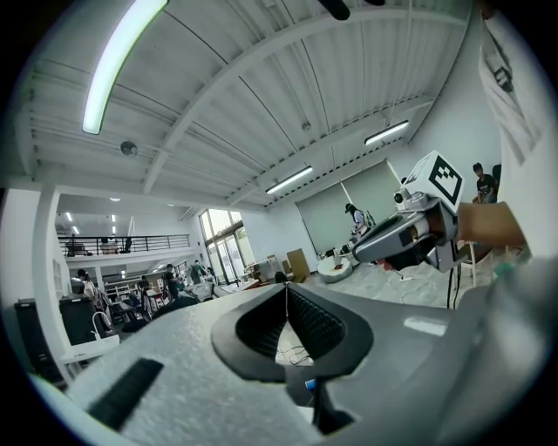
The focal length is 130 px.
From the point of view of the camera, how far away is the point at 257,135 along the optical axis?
1791 millimetres

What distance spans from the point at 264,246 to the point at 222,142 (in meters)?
3.953

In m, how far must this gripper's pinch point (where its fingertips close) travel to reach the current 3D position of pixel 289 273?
4.823

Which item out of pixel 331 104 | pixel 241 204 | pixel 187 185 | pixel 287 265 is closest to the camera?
pixel 331 104

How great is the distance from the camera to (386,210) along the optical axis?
144.39 inches

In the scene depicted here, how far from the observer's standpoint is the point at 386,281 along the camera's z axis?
1867mm

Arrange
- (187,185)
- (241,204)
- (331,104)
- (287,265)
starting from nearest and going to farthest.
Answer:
(331,104), (187,185), (241,204), (287,265)

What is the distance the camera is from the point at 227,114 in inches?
50.43

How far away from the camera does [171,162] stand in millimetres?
1520

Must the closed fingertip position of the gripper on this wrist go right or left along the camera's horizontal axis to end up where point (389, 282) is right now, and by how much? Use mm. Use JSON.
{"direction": "right", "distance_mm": 1825}

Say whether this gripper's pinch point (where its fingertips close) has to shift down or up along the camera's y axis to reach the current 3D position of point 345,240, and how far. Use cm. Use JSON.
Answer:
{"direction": "down", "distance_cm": 63.8}

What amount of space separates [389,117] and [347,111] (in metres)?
1.000

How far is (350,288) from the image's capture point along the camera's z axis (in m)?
2.299

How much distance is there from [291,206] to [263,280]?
289.5 cm

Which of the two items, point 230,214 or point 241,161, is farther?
point 230,214

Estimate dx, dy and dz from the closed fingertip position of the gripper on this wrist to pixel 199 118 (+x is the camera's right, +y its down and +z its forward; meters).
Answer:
(-0.982, -1.251, 1.043)

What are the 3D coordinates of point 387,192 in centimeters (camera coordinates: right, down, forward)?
(343.9, -94.0, 363.7)

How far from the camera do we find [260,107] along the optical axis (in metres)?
1.353

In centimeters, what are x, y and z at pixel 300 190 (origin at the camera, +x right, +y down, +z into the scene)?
(61.2, -106.6, 454.7)

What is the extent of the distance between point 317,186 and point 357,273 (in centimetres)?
294.2

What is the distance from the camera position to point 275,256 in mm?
4572

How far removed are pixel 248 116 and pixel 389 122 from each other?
3243mm

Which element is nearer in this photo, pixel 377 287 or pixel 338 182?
pixel 377 287

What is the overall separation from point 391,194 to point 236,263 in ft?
20.593

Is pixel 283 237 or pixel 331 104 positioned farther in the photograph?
pixel 283 237

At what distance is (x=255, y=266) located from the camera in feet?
15.585

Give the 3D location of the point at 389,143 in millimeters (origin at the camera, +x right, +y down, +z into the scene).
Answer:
(3452, -2518, 3233)
